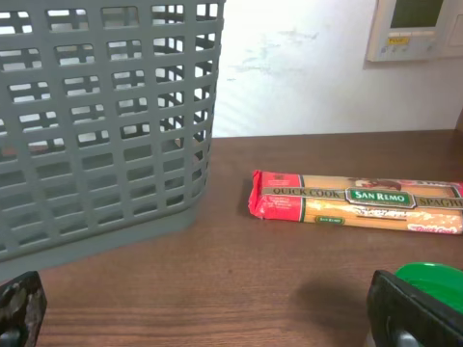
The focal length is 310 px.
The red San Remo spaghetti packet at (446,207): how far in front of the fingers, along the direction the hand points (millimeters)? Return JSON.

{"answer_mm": 242}

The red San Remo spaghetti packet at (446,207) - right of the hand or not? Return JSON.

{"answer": true}

